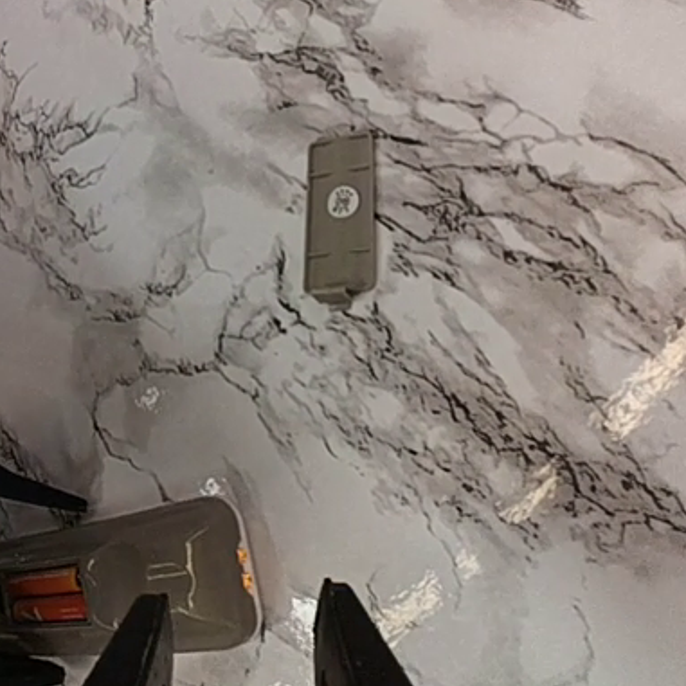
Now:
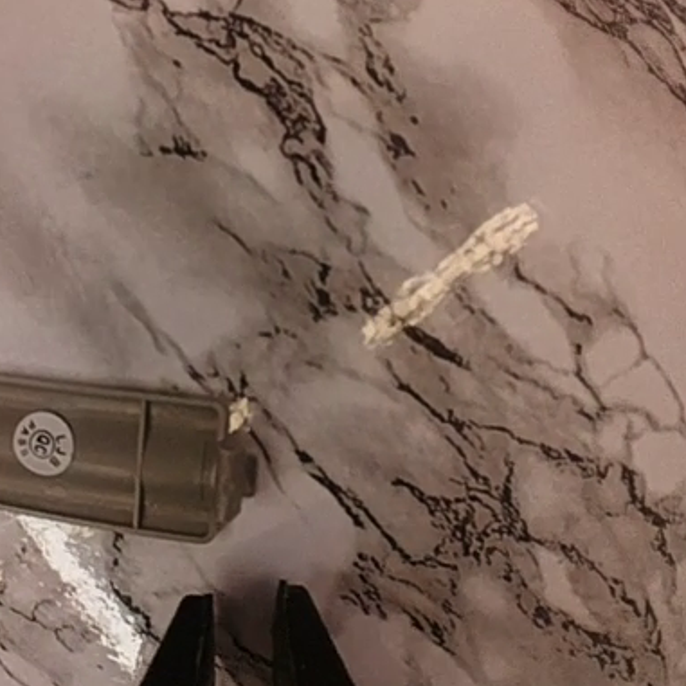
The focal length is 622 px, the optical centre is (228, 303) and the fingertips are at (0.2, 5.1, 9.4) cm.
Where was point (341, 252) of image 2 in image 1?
[358, 119]
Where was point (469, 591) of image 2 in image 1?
[459, 250]
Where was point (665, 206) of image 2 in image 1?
[514, 43]
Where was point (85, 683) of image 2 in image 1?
[268, 368]
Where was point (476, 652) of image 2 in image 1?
[476, 287]
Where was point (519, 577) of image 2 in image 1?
[486, 236]
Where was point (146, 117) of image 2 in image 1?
[270, 98]
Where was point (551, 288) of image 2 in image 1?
[459, 99]
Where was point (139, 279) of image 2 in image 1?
[277, 159]
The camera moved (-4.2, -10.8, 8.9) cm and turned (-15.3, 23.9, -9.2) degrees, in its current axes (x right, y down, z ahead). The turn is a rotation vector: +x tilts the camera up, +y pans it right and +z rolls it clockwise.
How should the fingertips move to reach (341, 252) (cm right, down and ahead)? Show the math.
In image 1: (358, 119)
Lens distortion: small
Corrected for the turn = (358, 119) rotated by (15.3, -23.9, 9.2) degrees = (140, -76)
Shift in y = -76 - 252 = -328 px
Pixels from centre = -76 - 303 = -379 px
Depth = (focal length · move down - pixels from centre · move ahead) / shift = (622 · (-10.8) - (-379) · 8.9) / (-328) = (-6717.6 - (-3373.1)) / (-328) = -3344.5 / (-328) = 10.2 cm
Right of the camera = (x - centre x) · depth / focal length = (341 - 228) · 10.2 / 622 = 1.9 cm
Down from the camera = (y - centre y) · depth / focal length = (252 - 303) · 10.2 / 622 = -0.8 cm
From the fingertips = (right, down, depth) - fingertips = (1.9, -0.8, 10.2) - (0.2, 5.1, 9.4) = (1.7, -5.9, 0.8) cm
Would closing now pinch that exact spot? no
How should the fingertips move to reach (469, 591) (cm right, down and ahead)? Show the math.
In image 1: (459, 250)
Lens distortion: too large to triangulate
Estimated depth ≈ 9.2 cm
Right of the camera ≈ 4.1 cm
Down from the camera ≈ 4.9 cm
From the fingertips = (right, down, depth) - fingertips = (4.1, 4.9, 9.2) - (0.2, 5.1, 9.4) = (3.9, -0.2, -0.2) cm
Would closing now pinch that exact spot? maybe
